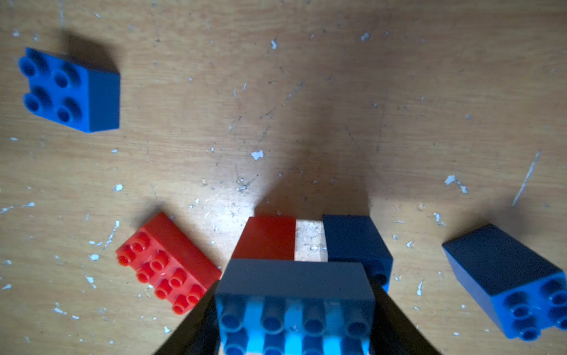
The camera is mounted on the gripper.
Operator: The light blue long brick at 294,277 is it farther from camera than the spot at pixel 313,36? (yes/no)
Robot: No
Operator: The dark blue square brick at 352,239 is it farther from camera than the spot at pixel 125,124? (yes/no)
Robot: No
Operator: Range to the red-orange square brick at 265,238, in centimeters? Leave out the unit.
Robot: 11
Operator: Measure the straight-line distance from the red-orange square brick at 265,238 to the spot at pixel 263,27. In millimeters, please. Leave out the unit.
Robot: 105
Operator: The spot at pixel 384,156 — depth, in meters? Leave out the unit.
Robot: 0.12
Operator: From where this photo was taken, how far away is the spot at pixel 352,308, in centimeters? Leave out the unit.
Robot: 7
